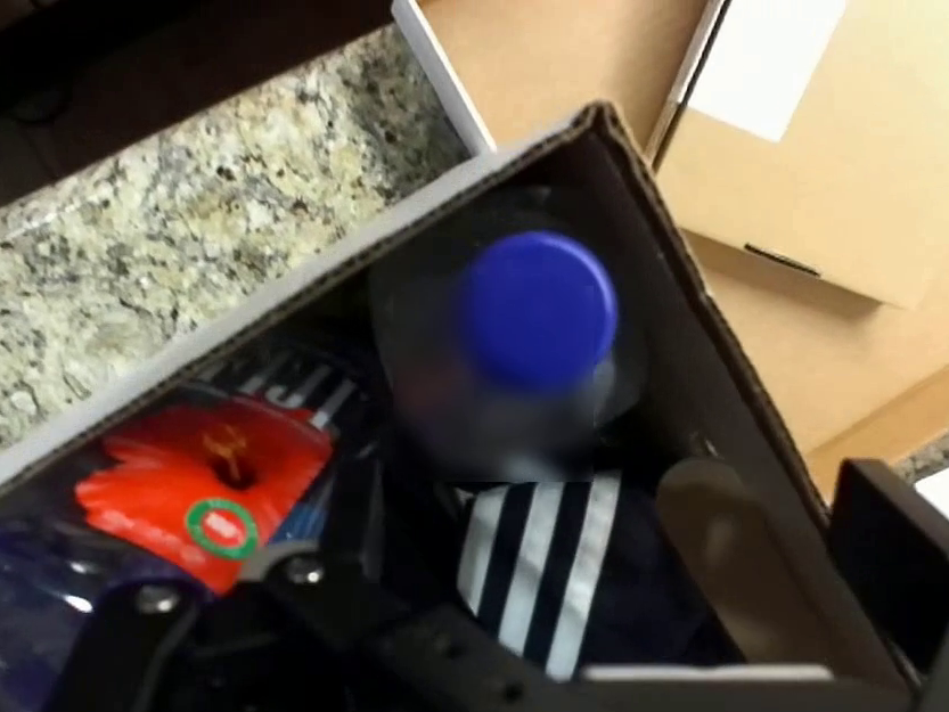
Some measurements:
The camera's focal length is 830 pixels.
<question>Tell me how wide the blue cap seen at x=540, y=309 is.
A. 2.9 cm
B. 1.7 cm</question>
<answer>A. 2.9 cm</answer>
<question>Please identify which of the red label seen at x=207, y=477 and the blue cap seen at x=540, y=309 is nearest the camera.
A. the red label
B. the blue cap</question>
<answer>B. the blue cap</answer>
<question>I'm wondering how far the blue cap seen at x=540, y=309 is from the red label seen at x=207, y=477.
A. 8.7 cm
B. 4.5 cm
C. 16.7 cm</question>
<answer>A. 8.7 cm</answer>
